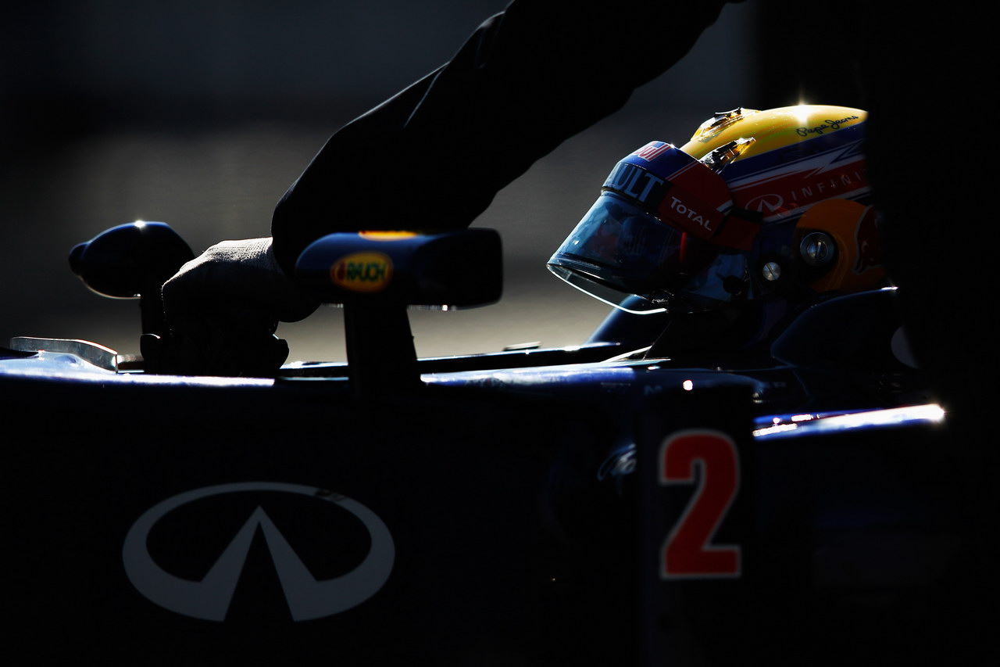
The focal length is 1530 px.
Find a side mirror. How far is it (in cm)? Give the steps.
Location: (132, 266)
Endpoints: (70, 250), (172, 274)
Size in the image = sqrt((172 - 70)^2 + (274 - 250)^2) = 105 px
Real size ≈ 8.9 cm
Distance from the camera = focal length * real size / size in the image = 1530 * 8.9 / 105 = 129.7 cm
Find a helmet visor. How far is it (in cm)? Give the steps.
Location: (630, 256)
Endpoints: (562, 245), (702, 270)
Size in the image = sqrt((702 - 562)^2 + (270 - 245)^2) = 142 px
Real size ≈ 13.9 cm
Distance from the camera = focal length * real size / size in the image = 1530 * 13.9 / 142 = 149.8 cm
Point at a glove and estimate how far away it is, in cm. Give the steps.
Location: (227, 313)
Endpoints: (157, 370), (281, 271)
Size in the image = sqrt((281 - 157)^2 + (370 - 271)^2) = 159 px
Real size ≈ 11.9 cm
Distance from the camera = focal length * real size / size in the image = 1530 * 11.9 / 159 = 114.5 cm
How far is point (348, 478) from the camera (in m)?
0.95
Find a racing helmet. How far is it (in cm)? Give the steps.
Location: (731, 216)
Endpoints: (548, 261), (866, 181)
Size in the image = sqrt((866 - 548)^2 + (261 - 181)^2) = 328 px
Real size ≈ 31.6 cm
Distance from the camera = focal length * real size / size in the image = 1530 * 31.6 / 328 = 147.4 cm
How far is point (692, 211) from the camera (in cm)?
146.4
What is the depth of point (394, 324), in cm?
98.2
